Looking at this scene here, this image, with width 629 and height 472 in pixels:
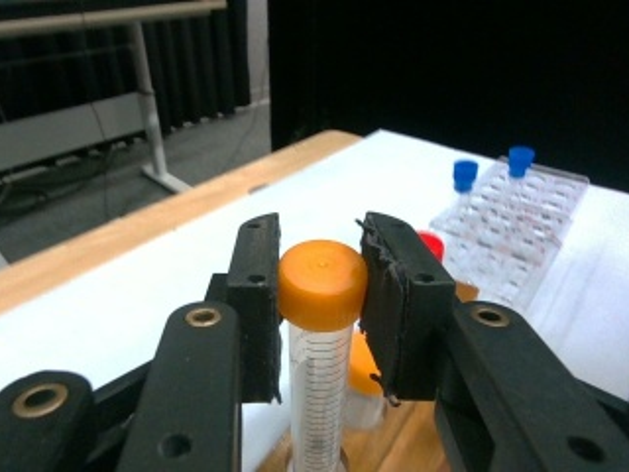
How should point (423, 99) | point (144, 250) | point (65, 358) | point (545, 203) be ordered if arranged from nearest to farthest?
point (65, 358), point (545, 203), point (144, 250), point (423, 99)

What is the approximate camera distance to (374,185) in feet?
1.747

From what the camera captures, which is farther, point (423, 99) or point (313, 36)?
point (313, 36)

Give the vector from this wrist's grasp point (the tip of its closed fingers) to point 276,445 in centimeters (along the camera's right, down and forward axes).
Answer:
(-2.3, 11.6, 13.7)

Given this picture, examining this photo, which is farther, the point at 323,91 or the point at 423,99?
the point at 323,91

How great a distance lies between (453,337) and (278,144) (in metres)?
1.672

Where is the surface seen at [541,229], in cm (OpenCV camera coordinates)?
(16.5, -0.5, 32.4)

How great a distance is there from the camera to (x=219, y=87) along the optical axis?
2.543 metres

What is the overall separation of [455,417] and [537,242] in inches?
10.61

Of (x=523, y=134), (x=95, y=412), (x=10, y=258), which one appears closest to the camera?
(x=95, y=412)

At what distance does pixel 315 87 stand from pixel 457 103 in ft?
1.910

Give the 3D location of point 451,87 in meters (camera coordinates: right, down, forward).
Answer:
(0.344, -0.377, 1.111)

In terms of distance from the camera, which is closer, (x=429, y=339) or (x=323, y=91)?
(x=429, y=339)

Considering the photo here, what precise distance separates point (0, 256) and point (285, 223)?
1.363 m

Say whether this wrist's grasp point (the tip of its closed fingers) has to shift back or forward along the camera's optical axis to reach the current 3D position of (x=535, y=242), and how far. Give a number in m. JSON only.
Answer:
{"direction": "forward", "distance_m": 0.193}

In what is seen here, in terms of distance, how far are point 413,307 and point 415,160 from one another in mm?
554

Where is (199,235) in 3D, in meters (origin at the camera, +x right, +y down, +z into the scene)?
(-0.119, -0.001, 0.434)

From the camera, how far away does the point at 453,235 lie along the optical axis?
321mm

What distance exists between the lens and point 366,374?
0.146m

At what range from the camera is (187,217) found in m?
0.498

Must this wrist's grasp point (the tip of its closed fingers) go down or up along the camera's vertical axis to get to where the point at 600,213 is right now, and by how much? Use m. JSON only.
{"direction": "up", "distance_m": 0.032}

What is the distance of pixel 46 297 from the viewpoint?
13.54 inches

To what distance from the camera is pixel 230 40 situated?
8.084 feet

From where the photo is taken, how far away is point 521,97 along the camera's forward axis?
987 mm

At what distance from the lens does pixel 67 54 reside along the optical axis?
1755mm

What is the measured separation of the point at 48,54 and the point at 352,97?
1.325 m

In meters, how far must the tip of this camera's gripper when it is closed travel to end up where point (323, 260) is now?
0.018
